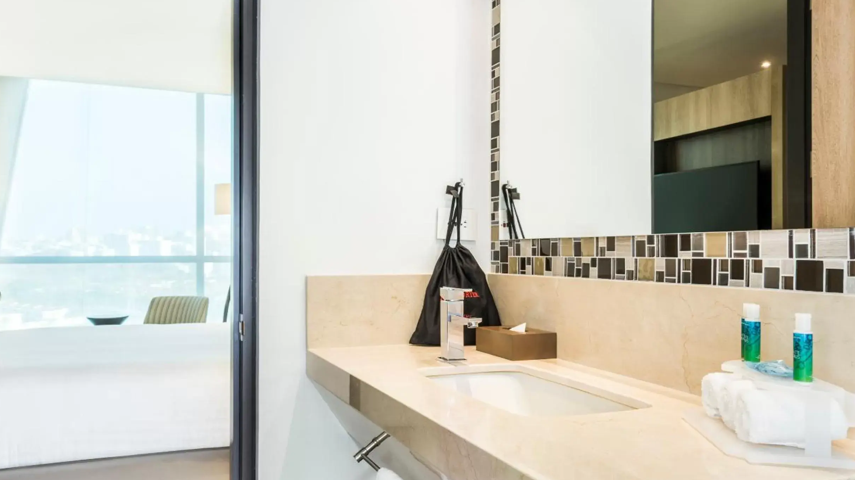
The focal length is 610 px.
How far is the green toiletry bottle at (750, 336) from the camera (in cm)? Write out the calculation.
Endpoints: (750, 303), (750, 362)
True size ≈ 9.1 cm
Size in the image = 362 - 303 = 59 px
Depth = focal length · true size / size in the image = 610 · 9.1 / 59 = 94.1 cm
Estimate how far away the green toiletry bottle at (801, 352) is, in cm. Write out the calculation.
Endpoints: (803, 312), (803, 382)
True size ≈ 9.5 cm
Size in the image = 382 - 312 = 70 px
Depth = focal length · true size / size in the image = 610 · 9.5 / 70 = 82.8 cm
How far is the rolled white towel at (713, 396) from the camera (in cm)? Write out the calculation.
Endpoints: (719, 371), (719, 416)
True size ≈ 6.5 cm
Size in the image = 416 - 371 = 45 px
Depth = focal length · true size / size in the image = 610 · 6.5 / 45 = 88.1 cm
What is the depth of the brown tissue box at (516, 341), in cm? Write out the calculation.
Endpoints: (476, 342), (556, 345)
True size ≈ 19.9 cm
Size in the image = √((556 - 476)² + (345 - 342)²) = 80 px
Depth = focal length · true size / size in the image = 610 · 19.9 / 80 = 151.7 cm
